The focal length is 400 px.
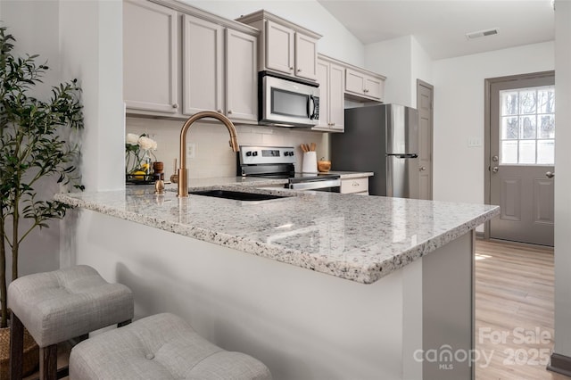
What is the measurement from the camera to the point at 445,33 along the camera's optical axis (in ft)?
15.5

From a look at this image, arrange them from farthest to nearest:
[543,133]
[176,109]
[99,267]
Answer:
1. [543,133]
2. [176,109]
3. [99,267]

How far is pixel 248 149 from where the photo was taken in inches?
148

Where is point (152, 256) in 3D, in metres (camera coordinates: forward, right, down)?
(1.62, -0.54, 0.27)

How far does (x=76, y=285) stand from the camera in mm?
1467

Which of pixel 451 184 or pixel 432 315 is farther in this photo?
pixel 451 184

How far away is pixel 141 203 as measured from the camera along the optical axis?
148 centimetres

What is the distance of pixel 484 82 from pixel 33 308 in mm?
5324

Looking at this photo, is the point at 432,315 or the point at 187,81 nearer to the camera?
the point at 432,315

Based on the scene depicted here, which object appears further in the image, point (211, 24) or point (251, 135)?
point (251, 135)

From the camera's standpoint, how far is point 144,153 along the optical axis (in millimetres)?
2787

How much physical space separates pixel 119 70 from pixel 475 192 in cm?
461

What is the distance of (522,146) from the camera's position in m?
4.89

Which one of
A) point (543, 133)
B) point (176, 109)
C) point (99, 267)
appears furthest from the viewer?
point (543, 133)

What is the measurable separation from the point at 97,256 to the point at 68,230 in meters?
0.44

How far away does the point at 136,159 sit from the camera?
288 cm

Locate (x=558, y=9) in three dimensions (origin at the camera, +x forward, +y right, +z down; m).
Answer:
(1.97, 1.33, -0.88)

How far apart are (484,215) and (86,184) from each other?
1843 mm

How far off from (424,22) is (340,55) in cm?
99

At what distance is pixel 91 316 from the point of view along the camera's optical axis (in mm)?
1327

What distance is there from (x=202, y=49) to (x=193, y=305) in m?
2.10

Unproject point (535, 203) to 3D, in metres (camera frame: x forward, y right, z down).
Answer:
(4.82, 2.99, 0.17)

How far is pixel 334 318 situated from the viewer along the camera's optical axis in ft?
3.33
